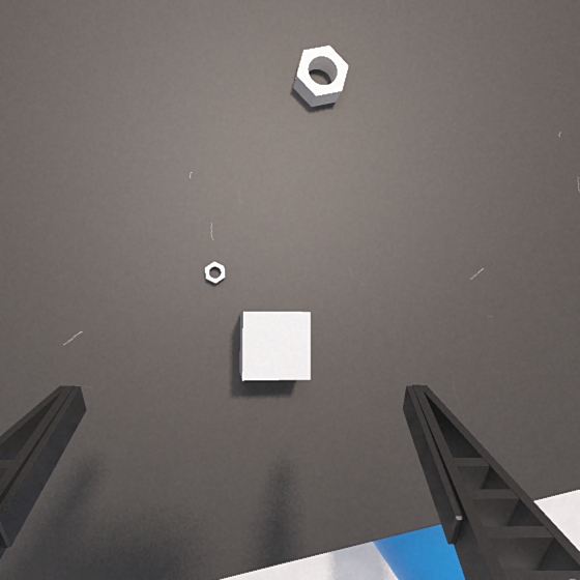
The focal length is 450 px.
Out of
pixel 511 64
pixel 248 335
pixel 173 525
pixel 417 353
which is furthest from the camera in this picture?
pixel 511 64

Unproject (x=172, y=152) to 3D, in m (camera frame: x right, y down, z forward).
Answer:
(-0.064, -0.074, 0.246)

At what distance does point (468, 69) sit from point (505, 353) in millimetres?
173

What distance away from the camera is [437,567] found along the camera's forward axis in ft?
1.513

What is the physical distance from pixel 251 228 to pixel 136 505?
0.157 meters

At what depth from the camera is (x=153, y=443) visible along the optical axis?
0.773ft

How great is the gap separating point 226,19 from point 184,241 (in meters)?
0.129

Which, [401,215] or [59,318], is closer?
[59,318]

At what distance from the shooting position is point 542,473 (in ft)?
0.876

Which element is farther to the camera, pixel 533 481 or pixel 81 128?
pixel 533 481

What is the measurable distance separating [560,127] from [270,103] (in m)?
0.182

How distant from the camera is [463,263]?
0.268 m

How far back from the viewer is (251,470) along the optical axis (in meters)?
0.242

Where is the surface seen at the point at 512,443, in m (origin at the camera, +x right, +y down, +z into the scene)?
(0.130, 0.090, 0.265)

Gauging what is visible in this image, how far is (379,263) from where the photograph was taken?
0.260 m

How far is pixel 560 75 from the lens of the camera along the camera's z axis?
285 millimetres

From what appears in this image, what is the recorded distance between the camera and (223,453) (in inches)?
9.47
